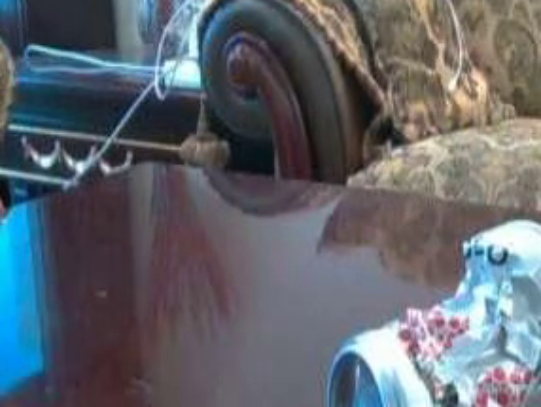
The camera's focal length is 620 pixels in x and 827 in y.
Q1. distance camera the spot at 108,300
A1. 40.9 cm from the camera.

Q2. distance camera the crushed can at pixel 462,347
A2. 18.3 cm from the camera.

Q3. distance camera the spot at 305,76
A3. 110.1 cm from the camera.

Q4. distance camera the spot at 184,2
A4. 172.4 cm from the camera.

Q5. distance camera the spot at 70,402
A5. 30.5 cm from the camera.

Q6. distance camera the spot at 460,14
A6. 147.4 cm from the camera.

Q7. Which object lies further away from the lens, the spot at 343,0 or the spot at 193,214?
A7. Farther: the spot at 343,0

